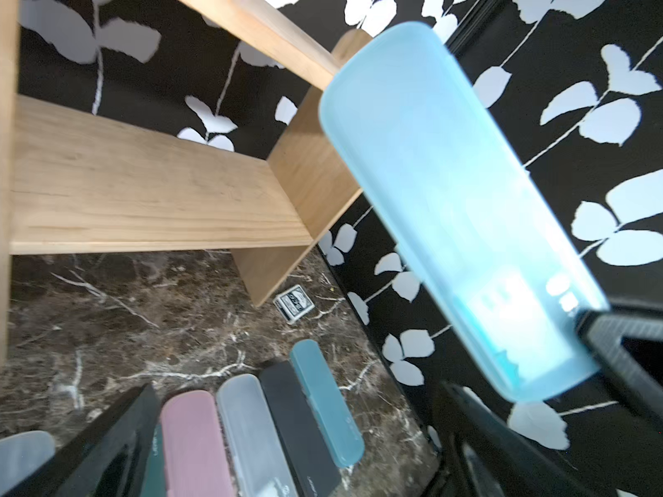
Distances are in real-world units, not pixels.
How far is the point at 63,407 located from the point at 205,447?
7.01 inches

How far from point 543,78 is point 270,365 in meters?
0.800

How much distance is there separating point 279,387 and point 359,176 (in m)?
0.437

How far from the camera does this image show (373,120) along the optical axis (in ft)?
0.505

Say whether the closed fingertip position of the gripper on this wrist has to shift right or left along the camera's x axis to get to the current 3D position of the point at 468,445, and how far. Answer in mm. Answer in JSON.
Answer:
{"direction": "right", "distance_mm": 50}

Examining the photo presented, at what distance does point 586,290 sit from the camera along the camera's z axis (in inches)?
6.79

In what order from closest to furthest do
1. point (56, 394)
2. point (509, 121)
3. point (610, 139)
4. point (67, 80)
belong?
point (56, 394) < point (67, 80) < point (610, 139) < point (509, 121)

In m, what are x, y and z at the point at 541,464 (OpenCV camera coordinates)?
(0.047, 0.046, 0.070)

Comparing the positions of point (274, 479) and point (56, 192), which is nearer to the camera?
point (56, 192)

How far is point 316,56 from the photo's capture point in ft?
0.856

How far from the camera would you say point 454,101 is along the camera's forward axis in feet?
0.518

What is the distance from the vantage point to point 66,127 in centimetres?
27.9

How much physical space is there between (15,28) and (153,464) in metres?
0.405

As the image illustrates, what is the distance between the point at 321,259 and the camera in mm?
882

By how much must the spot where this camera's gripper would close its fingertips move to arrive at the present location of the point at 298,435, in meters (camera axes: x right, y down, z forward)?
(-0.046, 0.240, 0.366)

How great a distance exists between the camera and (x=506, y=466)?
0.239ft

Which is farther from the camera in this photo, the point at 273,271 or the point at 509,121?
the point at 509,121

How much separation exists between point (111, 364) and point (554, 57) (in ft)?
3.191

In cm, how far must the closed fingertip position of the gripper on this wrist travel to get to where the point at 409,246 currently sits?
10.2

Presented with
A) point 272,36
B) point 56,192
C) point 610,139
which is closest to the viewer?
point 272,36

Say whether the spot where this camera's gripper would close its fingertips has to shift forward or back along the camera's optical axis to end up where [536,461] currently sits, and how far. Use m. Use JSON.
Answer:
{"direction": "back", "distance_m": 0.024}

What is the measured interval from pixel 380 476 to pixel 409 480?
81mm

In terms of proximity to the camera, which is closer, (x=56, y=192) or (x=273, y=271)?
(x=56, y=192)

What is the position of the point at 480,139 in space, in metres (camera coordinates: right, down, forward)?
(0.080, -0.056, 0.162)

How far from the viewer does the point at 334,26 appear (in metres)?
0.546

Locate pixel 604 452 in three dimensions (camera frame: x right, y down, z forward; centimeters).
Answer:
(50.5, 35.6, 59.5)

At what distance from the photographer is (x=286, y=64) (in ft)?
0.705
